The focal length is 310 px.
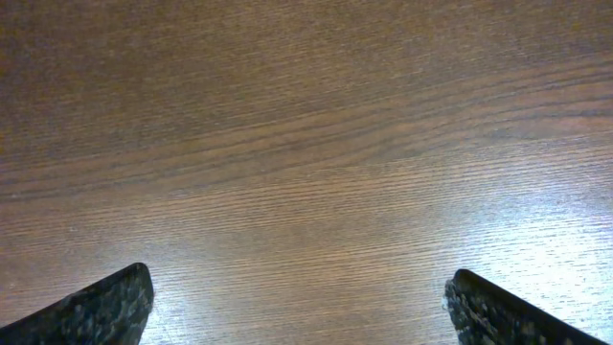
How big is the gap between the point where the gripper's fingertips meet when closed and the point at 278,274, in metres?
0.121

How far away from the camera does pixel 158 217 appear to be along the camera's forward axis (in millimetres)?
207

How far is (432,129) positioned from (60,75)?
0.775ft

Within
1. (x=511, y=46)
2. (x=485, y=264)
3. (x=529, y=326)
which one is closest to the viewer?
(x=529, y=326)

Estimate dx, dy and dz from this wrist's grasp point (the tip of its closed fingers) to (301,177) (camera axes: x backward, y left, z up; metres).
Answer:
(-0.104, 0.003, 0.031)

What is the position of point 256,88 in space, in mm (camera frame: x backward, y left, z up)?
(-192, 31, 52)

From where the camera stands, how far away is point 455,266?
204mm

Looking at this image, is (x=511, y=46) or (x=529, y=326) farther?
(x=511, y=46)

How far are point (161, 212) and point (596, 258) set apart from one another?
0.939ft

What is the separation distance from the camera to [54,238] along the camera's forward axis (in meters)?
0.212

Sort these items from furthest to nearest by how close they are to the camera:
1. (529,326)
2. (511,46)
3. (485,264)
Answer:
(485,264), (511,46), (529,326)

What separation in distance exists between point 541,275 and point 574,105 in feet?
0.360

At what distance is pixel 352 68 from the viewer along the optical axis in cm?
18.8

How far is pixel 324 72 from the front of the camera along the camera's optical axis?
189 millimetres

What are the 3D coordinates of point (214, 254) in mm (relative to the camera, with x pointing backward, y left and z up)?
(-209, 63, -55)

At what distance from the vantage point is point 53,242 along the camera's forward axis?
21.2 cm

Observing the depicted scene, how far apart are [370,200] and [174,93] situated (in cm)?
14.1

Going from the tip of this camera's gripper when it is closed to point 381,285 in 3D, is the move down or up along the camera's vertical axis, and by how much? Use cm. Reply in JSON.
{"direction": "down", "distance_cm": 4.1}

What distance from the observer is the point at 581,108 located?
0.611ft

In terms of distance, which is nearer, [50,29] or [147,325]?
[50,29]

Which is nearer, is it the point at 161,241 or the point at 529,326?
the point at 529,326

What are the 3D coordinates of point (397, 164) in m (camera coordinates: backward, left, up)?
(-0.195, -0.057, 0.006)

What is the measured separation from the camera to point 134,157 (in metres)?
0.201

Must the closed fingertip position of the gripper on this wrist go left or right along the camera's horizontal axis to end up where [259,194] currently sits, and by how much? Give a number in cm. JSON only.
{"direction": "left", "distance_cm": 3.0}

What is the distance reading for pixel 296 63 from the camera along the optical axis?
189mm

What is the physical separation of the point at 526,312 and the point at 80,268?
25.6 centimetres

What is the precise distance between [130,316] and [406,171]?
0.163 meters
